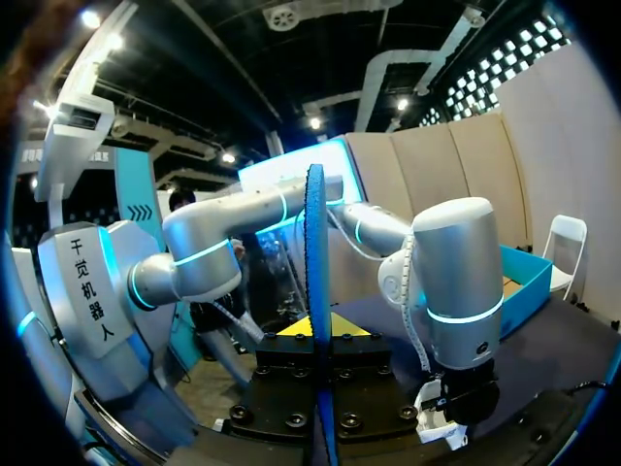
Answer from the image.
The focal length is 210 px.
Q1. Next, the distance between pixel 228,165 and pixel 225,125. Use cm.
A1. Around 142.1 cm.

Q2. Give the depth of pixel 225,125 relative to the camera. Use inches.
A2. 156.4 in.

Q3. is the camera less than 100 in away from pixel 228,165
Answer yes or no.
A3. No

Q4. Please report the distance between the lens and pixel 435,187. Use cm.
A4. Around 211.4 cm.

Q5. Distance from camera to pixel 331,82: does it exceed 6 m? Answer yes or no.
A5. No

